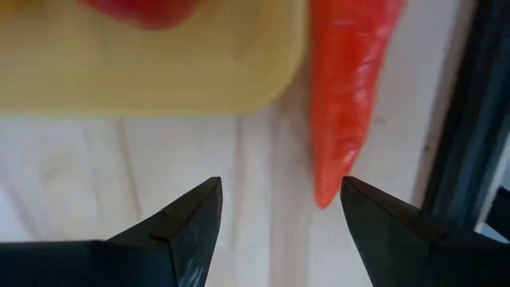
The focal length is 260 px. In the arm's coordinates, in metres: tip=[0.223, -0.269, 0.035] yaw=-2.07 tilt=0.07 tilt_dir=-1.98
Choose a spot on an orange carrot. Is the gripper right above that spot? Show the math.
Orange carrot: pixel (350, 88)
Where the gripper would land: (270, 153)
Error right in the picture ~ 0.031 m
Error up in the picture ~ 0.040 m
Picture right, in the arm's axes = (cos(yaw), sin(yaw)) = (cos(-2.07), sin(-2.07)) = (-0.479, -0.878)
Picture up, in the arm's axes = (-sin(yaw), cos(yaw)) = (0.878, -0.479)
Move = error right * picture right + error up * picture up = 0.031 * (-0.479, -0.878) + 0.040 * (0.878, -0.479) = (0.020, -0.046) m
Target = tip + move = (0.223, -0.269) + (0.020, -0.046) = (0.243, -0.315) m
Distance to move = sqrt(0.020**2 + (-0.046)**2) = 0.050 m
Lined up (within 0.02 m)? 0.050 >= 0.02, so no
